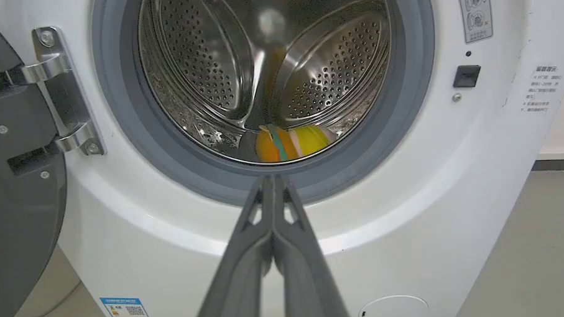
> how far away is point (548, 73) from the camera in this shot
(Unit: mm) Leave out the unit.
284
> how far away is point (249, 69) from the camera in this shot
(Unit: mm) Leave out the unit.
685
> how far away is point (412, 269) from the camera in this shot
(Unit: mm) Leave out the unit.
436
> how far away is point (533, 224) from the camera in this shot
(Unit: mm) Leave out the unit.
776
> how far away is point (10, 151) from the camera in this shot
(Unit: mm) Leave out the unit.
275
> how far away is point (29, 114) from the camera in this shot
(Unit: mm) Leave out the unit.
276
